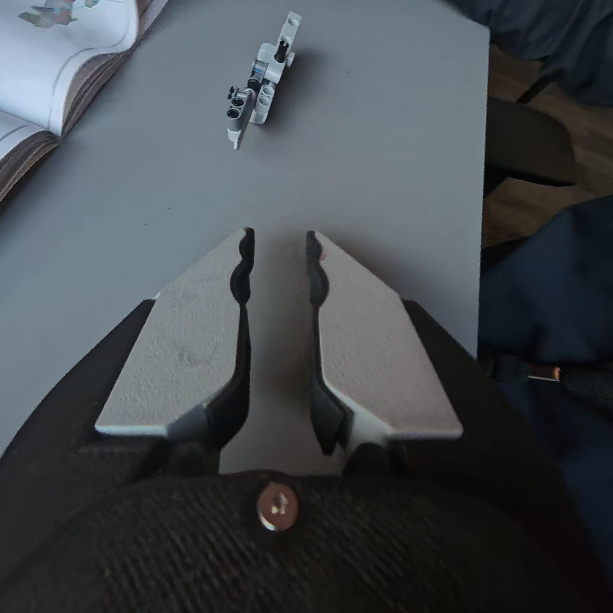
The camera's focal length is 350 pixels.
Prompt: Can you tell me whether the grey table at 146,192 or point 601,500 is closer to the camera?
Response: the grey table at 146,192

Prompt: Estimate depth: the small grey lego assembly at 262,80.
Response: 0.173 m

Prompt: Estimate the distance between the camera and the booklet at 4,31.
Response: 0.150 m

Prompt: From where this photo was taken, how far away is point 335,253?
Response: 0.114 m

Prompt: Give me the depth of point 277,96.
Response: 0.201 m

Prompt: For this image, determine the depth of point 555,199.
Response: 1.368 m

Prompt: Estimate depth: point 435,155.
Response: 0.225 m

Prompt: Camera-wise, point 571,17 or point 302,272, which is closer?
Response: point 302,272

